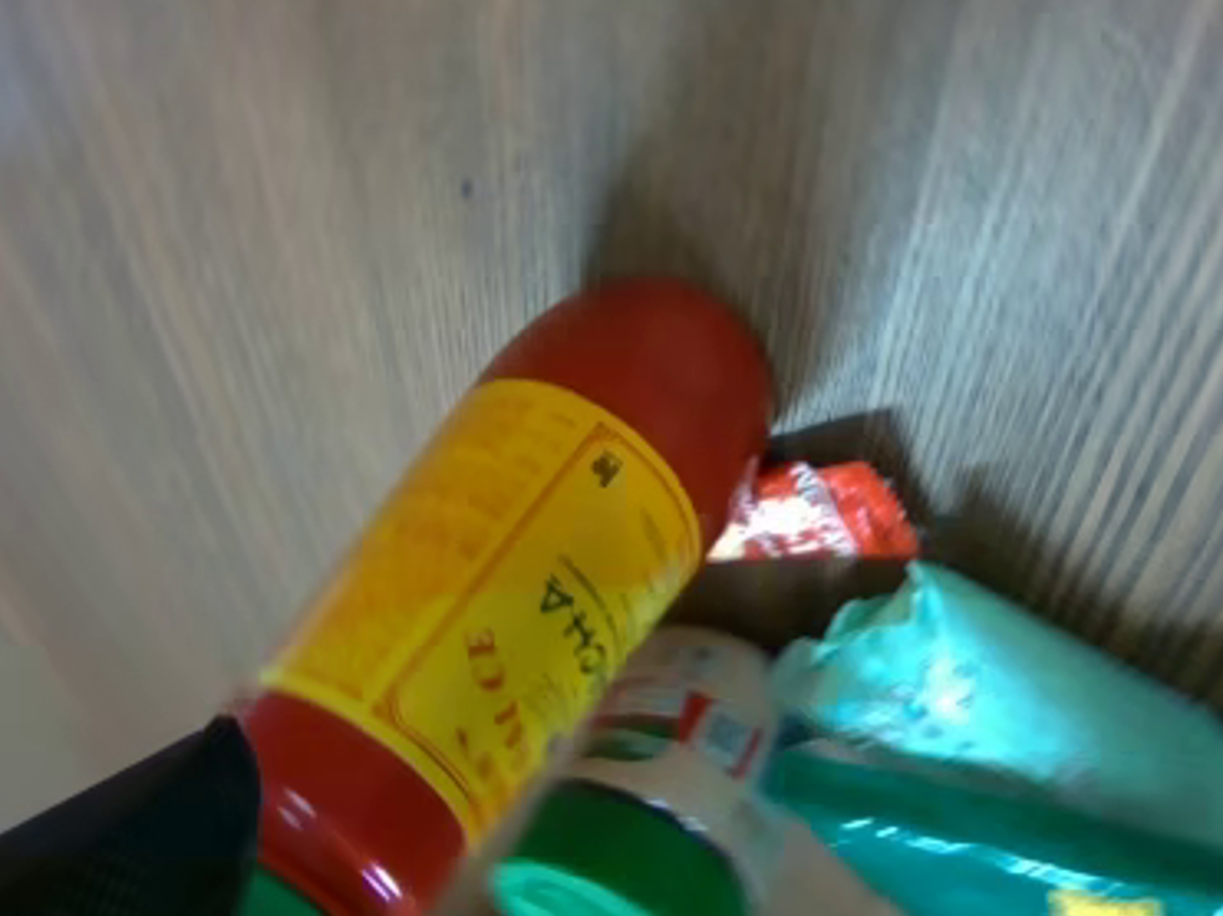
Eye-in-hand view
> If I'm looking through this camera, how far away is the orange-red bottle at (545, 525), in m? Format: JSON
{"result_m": 0.187}
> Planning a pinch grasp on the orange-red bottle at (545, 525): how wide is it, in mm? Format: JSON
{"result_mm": 50}
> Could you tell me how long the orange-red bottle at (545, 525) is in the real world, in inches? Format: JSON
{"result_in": 5.3}
